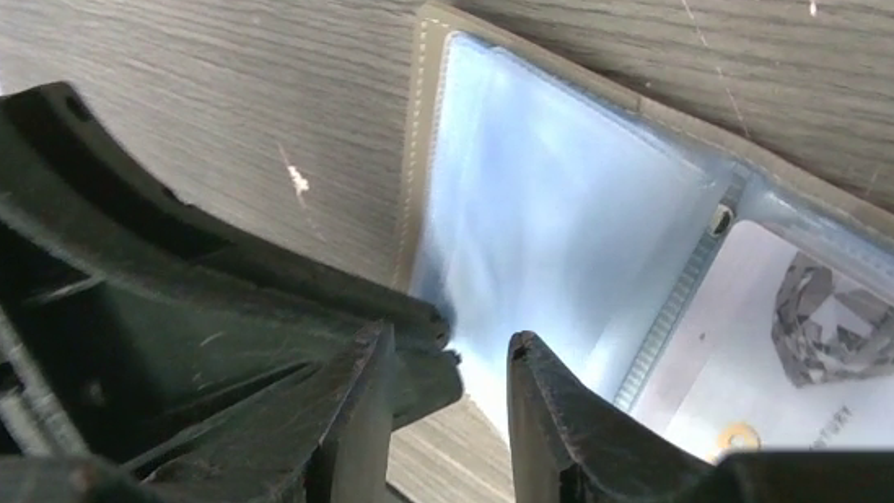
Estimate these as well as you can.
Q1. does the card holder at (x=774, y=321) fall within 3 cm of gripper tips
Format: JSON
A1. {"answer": false}

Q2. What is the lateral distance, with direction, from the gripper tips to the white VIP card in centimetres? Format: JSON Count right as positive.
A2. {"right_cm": 6}

